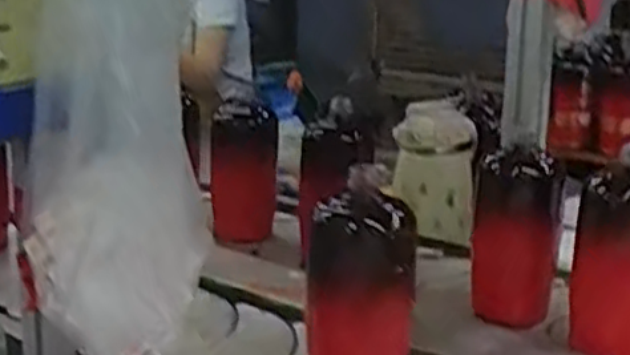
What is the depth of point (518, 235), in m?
0.838
